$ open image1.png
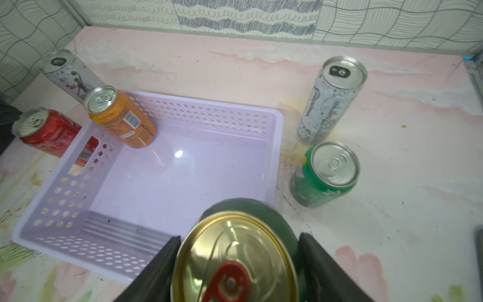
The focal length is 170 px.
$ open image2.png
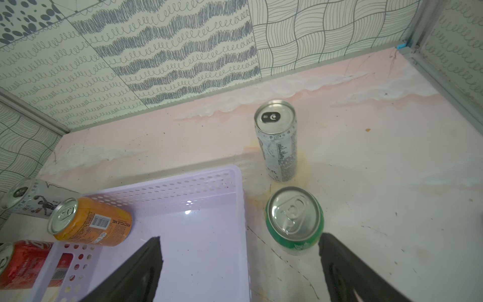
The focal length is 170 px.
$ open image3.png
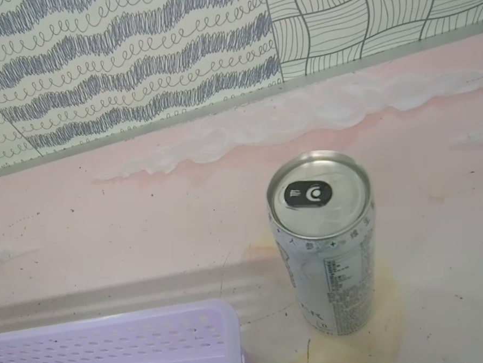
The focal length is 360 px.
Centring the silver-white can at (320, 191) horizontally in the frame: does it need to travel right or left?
left
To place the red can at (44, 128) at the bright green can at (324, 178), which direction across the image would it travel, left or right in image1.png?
right
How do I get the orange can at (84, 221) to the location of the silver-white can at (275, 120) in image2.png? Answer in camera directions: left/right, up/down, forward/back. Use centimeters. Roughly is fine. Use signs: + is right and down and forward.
+30, -14, -6
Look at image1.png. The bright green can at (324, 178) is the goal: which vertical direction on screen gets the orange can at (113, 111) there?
down
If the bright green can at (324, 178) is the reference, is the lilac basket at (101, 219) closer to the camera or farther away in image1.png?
farther
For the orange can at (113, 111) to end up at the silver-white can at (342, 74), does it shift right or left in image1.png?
right
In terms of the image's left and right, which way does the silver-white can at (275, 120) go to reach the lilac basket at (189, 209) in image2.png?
left
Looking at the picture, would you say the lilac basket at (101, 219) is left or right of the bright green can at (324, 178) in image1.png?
left
